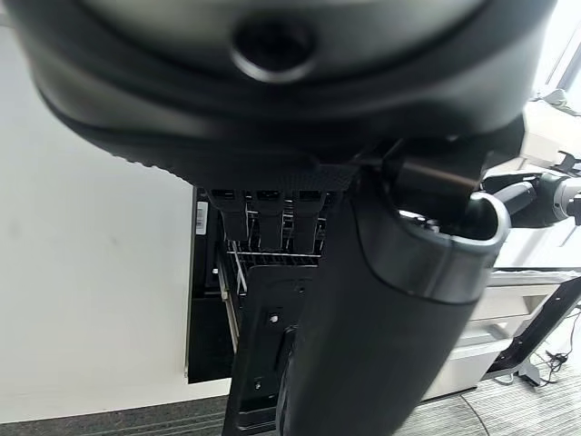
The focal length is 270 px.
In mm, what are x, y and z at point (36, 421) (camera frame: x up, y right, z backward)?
(-401, -558, -555)

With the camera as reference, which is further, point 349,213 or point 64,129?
point 64,129

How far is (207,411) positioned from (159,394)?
6.01 inches

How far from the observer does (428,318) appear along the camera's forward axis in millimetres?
60

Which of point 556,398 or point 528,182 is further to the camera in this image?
point 556,398

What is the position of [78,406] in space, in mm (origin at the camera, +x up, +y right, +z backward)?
(-412, -526, -632)

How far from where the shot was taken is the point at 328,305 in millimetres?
73

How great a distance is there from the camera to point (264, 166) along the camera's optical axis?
0.070m

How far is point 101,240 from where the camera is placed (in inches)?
17.39

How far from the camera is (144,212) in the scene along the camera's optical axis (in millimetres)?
439

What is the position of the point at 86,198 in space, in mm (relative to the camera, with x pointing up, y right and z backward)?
(46, -318, -401)

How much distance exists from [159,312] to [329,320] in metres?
0.586

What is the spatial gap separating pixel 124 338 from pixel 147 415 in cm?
19.7

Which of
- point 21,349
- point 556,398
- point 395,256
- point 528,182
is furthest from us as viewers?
point 556,398

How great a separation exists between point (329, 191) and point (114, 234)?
476 millimetres

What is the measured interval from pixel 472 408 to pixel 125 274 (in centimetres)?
103.1

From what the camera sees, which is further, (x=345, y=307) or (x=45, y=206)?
(x=45, y=206)

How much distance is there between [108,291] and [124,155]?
54.9 centimetres

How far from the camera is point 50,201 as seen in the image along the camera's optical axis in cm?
38.8

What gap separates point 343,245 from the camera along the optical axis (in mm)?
65

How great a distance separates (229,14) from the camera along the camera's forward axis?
40 mm

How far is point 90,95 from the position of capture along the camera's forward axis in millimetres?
49

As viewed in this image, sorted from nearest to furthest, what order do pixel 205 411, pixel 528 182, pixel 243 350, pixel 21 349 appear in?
pixel 243 350, pixel 528 182, pixel 21 349, pixel 205 411
